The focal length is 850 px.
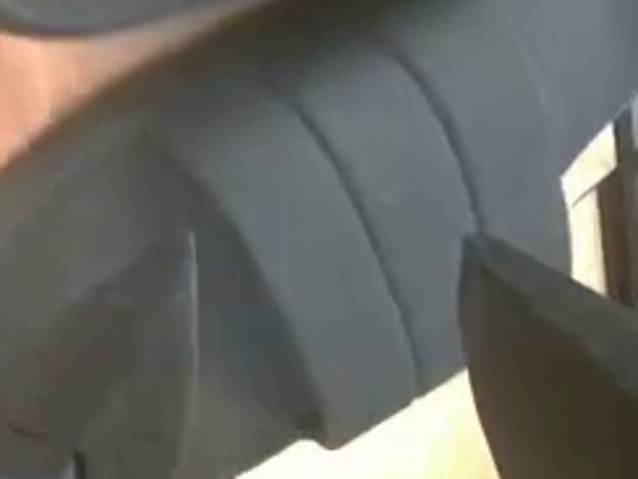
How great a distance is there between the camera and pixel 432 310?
180mm

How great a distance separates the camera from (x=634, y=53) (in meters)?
0.26

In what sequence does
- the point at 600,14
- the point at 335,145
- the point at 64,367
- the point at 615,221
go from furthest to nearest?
the point at 615,221, the point at 600,14, the point at 335,145, the point at 64,367

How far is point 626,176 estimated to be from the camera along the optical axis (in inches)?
14.71

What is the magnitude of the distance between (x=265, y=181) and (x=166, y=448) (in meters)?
0.07

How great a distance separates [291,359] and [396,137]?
0.161 feet

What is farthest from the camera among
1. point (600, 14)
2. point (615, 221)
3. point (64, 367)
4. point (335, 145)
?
point (615, 221)

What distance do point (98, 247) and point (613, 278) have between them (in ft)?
1.04

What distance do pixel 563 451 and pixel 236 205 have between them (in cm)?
8.4

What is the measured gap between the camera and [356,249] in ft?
0.54

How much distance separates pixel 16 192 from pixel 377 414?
0.09 m

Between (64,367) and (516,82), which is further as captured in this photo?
(516,82)

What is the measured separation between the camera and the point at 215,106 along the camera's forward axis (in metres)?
0.16

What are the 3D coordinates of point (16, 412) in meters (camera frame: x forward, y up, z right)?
(0.062, -0.012, -0.022)

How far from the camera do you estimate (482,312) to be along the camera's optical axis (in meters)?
0.11

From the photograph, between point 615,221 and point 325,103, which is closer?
point 325,103

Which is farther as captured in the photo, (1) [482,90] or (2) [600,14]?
(2) [600,14]

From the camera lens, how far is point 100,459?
2.54 inches

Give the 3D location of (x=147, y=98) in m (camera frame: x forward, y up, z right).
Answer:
(0.166, 0.028, -0.034)

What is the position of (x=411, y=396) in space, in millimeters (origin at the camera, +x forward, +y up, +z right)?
(195, -34, 20)

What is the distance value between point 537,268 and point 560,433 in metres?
0.02

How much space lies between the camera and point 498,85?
6.75 inches

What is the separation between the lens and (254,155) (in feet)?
0.52
